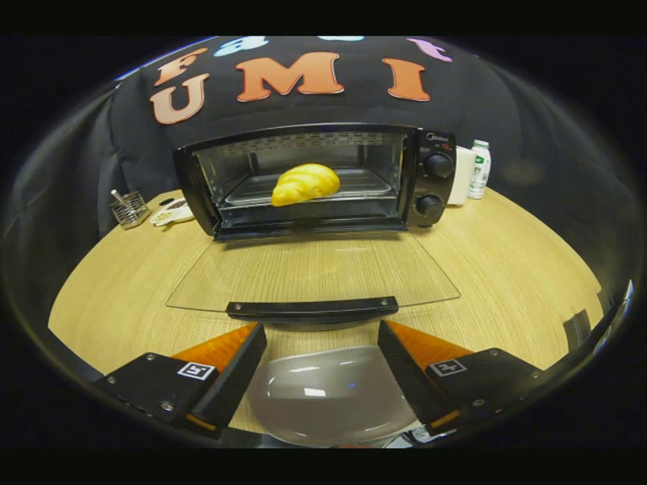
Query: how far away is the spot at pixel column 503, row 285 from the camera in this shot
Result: ~0.208 meters
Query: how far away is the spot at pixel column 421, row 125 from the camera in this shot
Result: ~0.709 meters
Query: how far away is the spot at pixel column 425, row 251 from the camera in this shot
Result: ~0.284 meters
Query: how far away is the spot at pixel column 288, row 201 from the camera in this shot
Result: ~0.247 meters
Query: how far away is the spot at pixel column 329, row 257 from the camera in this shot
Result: ~0.285 meters
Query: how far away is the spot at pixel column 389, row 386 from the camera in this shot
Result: ~0.128 meters
